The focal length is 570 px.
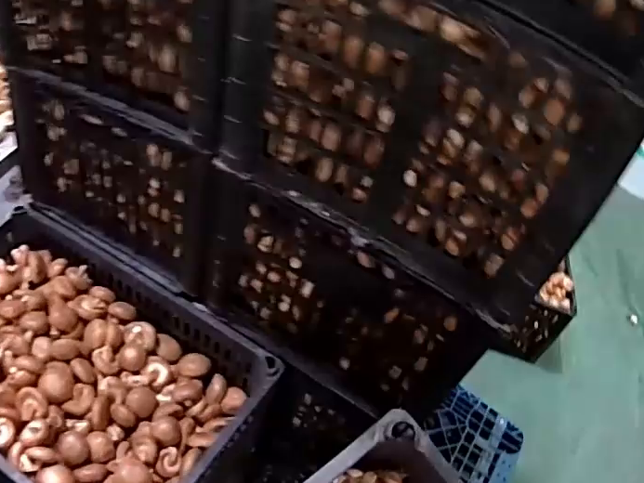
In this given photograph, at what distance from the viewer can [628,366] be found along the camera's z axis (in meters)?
1.82

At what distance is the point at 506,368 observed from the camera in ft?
5.81

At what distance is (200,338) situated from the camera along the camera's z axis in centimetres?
86.6

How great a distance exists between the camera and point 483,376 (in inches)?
68.99

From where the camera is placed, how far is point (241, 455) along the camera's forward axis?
1028 millimetres

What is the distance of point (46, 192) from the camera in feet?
2.88

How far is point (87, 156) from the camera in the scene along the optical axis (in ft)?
2.58

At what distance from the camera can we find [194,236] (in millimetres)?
768

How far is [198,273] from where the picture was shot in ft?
2.63
